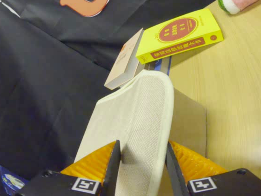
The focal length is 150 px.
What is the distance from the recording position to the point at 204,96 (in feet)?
0.94

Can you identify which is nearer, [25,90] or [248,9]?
[248,9]

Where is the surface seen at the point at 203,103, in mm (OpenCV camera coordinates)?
(147, 17, 283)

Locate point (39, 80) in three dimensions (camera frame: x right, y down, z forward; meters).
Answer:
(-0.653, -0.111, 0.924)

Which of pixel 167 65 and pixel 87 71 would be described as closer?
pixel 167 65

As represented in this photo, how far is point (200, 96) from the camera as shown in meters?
0.30

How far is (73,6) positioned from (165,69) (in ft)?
2.68

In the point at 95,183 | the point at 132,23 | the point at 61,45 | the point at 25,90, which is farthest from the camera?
the point at 61,45

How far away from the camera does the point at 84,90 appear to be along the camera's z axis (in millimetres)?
1024

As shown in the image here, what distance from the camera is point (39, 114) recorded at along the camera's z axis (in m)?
0.91

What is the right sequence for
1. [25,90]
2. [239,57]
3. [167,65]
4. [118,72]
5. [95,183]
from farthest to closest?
1. [25,90]
2. [118,72]
3. [167,65]
4. [239,57]
5. [95,183]

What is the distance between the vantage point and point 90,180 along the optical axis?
3.28 inches

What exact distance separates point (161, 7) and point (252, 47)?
56.8 cm

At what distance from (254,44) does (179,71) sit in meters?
0.23

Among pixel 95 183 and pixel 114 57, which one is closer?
pixel 95 183

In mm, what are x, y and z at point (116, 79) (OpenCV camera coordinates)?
(-52, -73, 534)

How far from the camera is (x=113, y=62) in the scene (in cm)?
104.0

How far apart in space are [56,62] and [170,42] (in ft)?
2.90

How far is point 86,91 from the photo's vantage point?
102.9cm

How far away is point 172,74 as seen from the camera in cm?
42.3

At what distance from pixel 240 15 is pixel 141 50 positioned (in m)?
0.34

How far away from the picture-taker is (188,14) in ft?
1.33

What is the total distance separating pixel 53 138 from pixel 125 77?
805 millimetres
